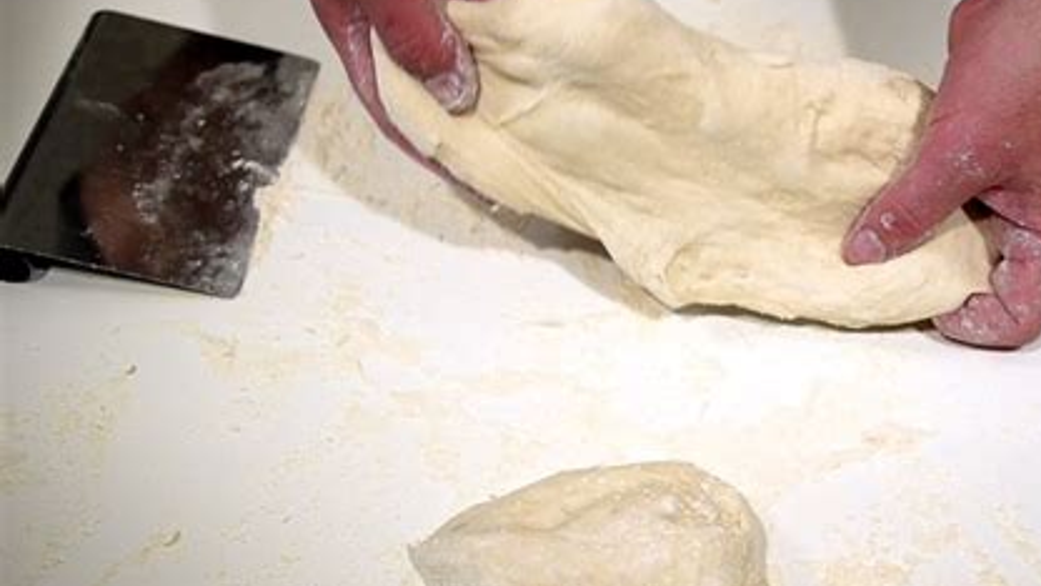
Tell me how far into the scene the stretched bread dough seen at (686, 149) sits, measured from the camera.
111.6 centimeters
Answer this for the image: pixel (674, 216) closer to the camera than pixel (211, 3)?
yep
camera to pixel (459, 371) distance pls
116.6 centimeters
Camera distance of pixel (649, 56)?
108.0 centimeters
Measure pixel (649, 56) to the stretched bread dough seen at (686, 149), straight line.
5.9 centimeters
